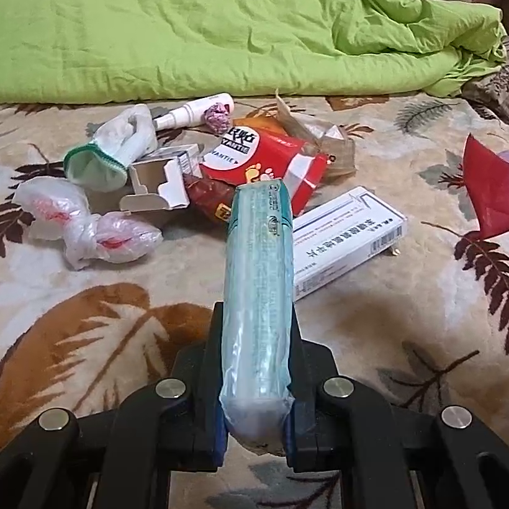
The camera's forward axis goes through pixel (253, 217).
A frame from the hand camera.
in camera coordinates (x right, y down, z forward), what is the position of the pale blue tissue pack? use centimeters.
(0.1, 2.0, 9.2)
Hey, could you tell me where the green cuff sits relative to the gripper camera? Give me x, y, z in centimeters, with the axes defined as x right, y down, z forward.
(-9.4, -4.0, 24.2)
